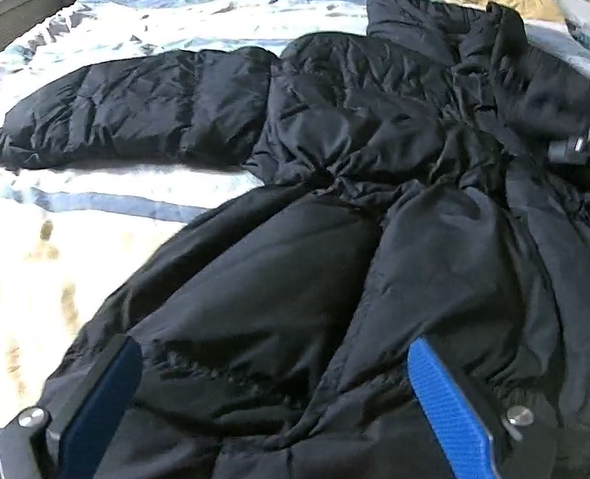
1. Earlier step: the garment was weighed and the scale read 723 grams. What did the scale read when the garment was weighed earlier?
723 grams.
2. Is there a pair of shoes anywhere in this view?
No, there are no shoes in view.
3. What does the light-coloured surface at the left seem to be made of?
Patterned fabric.
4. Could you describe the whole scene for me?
A black puffer coat is spread out on a pale patterned cloth, with one sleeve stretched out to the left. Two gripper fingers with blue pads reach in from the bottom of the view. A blurry dark shape is visible near the upper right edge.
5. The large black puffer coat at [343, 164] and point [457, 210]: which of them is farther from the lens?
The large black puffer coat at [343, 164].
6. How far does the camera sit from point [23, 166]? Round it.
Around 13 inches.
